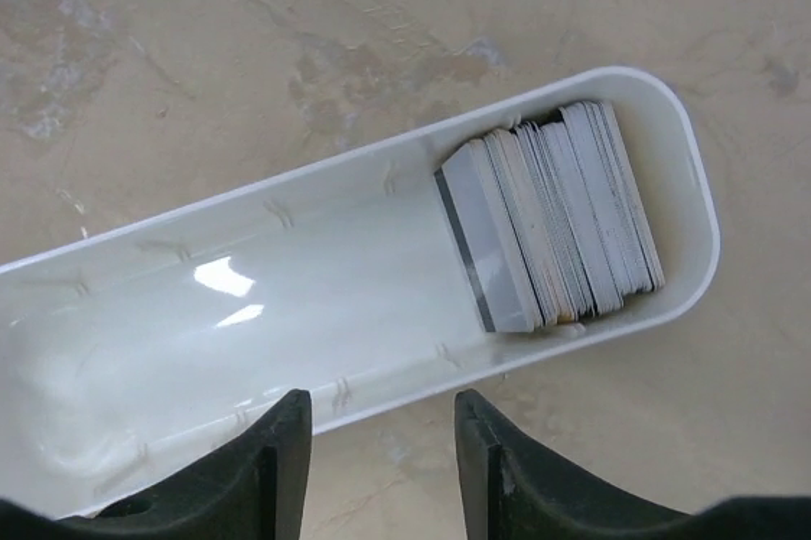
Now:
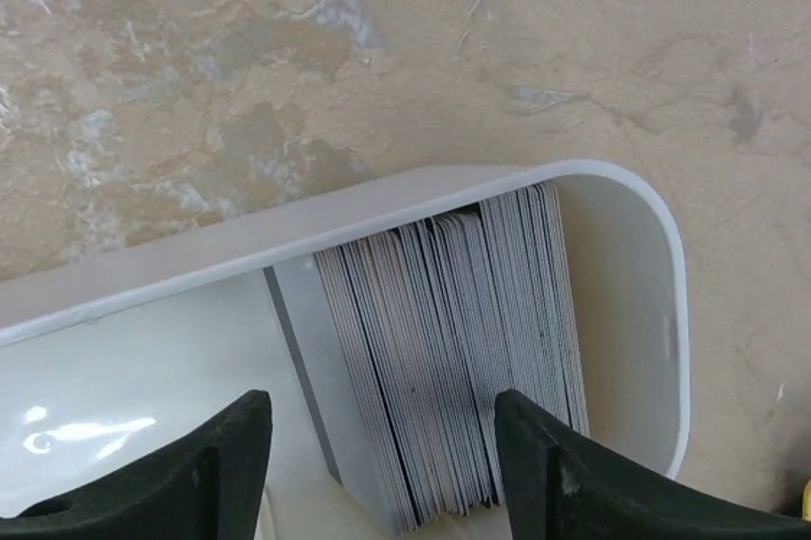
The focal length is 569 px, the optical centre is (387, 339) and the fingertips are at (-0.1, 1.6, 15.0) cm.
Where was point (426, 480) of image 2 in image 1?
[546, 289]
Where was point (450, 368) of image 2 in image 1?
[555, 213]
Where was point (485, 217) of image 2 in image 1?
[566, 119]
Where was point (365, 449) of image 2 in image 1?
[504, 265]
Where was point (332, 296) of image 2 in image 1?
[480, 167]
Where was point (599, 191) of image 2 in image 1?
[631, 94]
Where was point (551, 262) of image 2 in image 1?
[613, 147]
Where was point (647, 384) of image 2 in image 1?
[690, 219]
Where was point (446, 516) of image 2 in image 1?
[561, 318]
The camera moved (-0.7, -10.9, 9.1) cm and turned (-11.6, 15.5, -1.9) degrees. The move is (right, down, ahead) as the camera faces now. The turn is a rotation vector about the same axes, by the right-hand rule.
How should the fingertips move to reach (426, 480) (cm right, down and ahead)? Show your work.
In image 1: (546, 289)
Lens distortion: small
Without the rotation = (546, 289) rotated by (11.6, -15.5, 1.9) degrees = (394, 176)
Parallax in y = 176 − 480 = -304 px
Pixels from centre = 176 − 339 = -163 px
Depth = (focal length × move down − pixels from centre × move ahead) / parallax = (569 × (-10.9) − (-163) × 9.1) / (-304) = (-6202.1 − (-1483.3)) / (-304) = -4718.8 / (-304) = 15.5 cm
Right of the camera = (x − centre x) × depth / focal length = (426 − 387) × 15.5 / 569 = 1.1 cm
Down from the camera = (y − centre y) × depth / focal length = (480 − 339) × 15.5 / 569 = 3.8 cm
From the fingertips = (right, down, depth) − fingertips = (1.1, 3.8, 15.5) − (-0.1, 1.6, 15.0) = (1.2, 2.2, 0.5) cm
Is that point where the fingertips would close? no
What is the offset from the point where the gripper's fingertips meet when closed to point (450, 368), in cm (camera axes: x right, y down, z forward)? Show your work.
In image 1: (555, 213)
Lens distortion: small
Without the rotation = (555, 213) rotated by (11.6, -15.5, 1.9) degrees = (408, 96)
Parallax in y = 96 − 368 = -272 px
Pixels from centre = 96 − 339 = -243 px
Depth = (focal length × move down − pixels from centre × move ahead) / parallax = (569 × (-10.9) − (-243) × 9.1) / (-272) = (-6202.1 − (-2211.3)) / (-272) = -3990.8 / (-272) = 14.7 cm
Right of the camera = (x − centre x) × depth / focal length = (450 − 387) × 14.7 / 569 = 1.6 cm
Down from the camera = (y − centre y) × depth / focal length = (368 − 339) × 14.7 / 569 = 0.7 cm
From the fingertips = (right, down, depth) − fingertips = (1.6, 0.7, 14.7) − (-0.1, 1.6, 15.0) = (1.7, -0.9, -0.3) cm
Is that point where the fingertips would close? yes
